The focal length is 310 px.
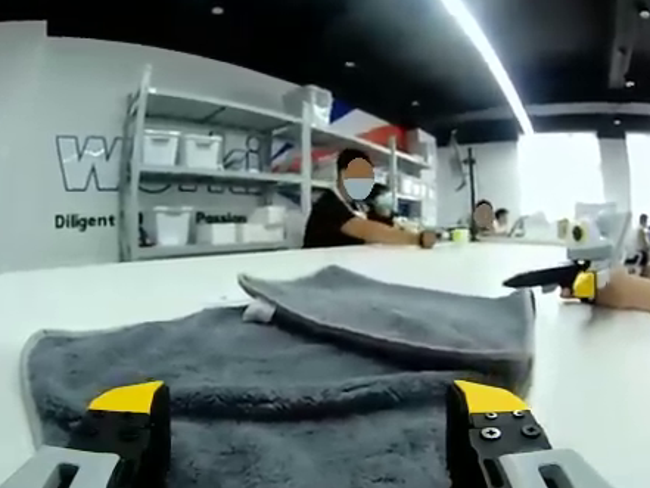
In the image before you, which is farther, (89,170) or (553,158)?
(553,158)

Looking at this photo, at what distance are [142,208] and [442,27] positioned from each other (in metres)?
3.433

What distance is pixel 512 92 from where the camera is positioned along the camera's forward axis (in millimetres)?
3128

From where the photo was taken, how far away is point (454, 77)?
3.618 meters

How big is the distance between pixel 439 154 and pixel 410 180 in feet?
6.599

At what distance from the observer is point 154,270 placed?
28.14 inches

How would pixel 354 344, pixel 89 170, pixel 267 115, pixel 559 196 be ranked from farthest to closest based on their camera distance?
pixel 559 196, pixel 267 115, pixel 89 170, pixel 354 344

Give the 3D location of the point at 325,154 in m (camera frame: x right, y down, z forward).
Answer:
(0.007, -1.179, 3.999)

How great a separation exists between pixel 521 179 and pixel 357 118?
11.045ft

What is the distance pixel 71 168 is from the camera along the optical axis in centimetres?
183.6

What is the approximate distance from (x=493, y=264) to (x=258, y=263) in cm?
71.6

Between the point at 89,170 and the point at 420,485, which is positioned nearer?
the point at 420,485

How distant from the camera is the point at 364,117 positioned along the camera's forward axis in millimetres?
4672

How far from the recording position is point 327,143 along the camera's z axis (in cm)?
354.8

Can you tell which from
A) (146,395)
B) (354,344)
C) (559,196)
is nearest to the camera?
(146,395)

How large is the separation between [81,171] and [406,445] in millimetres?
2756

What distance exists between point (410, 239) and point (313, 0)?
2262 mm

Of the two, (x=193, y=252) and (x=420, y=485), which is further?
(x=193, y=252)

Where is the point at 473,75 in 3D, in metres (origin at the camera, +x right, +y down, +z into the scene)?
(2.098, -2.326, 3.542)

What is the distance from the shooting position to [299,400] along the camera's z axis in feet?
0.495

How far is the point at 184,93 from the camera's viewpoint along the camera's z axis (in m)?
1.971

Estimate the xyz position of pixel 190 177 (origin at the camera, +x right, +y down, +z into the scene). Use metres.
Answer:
(-1.097, -0.552, 2.370)

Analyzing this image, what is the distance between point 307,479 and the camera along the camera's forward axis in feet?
0.334
